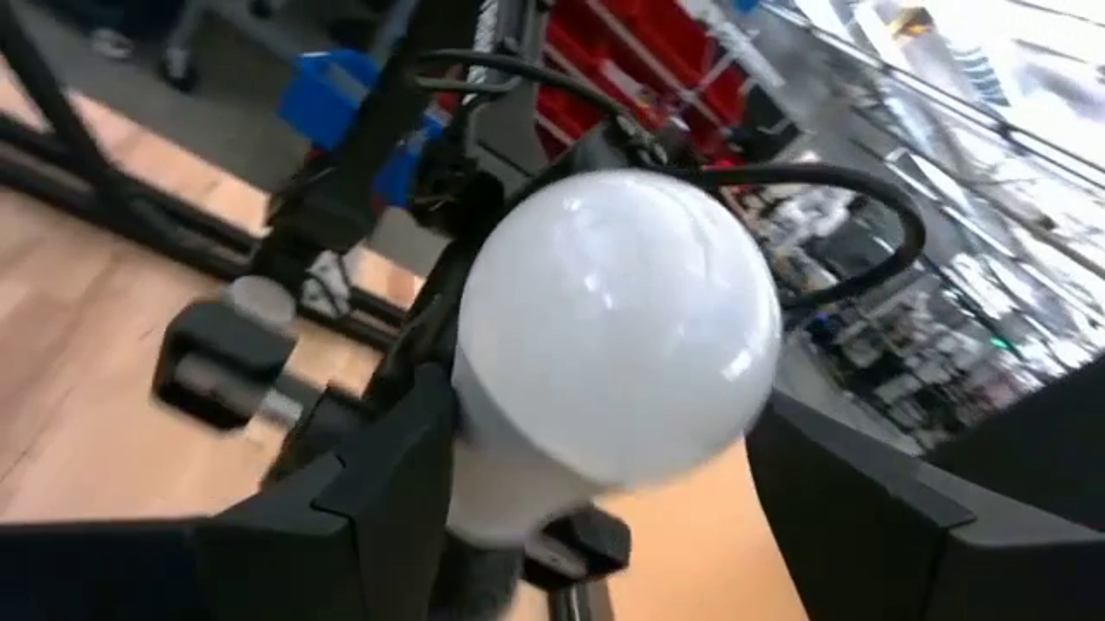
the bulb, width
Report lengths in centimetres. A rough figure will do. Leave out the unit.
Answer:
6
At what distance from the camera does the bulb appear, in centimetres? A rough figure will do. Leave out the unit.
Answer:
9
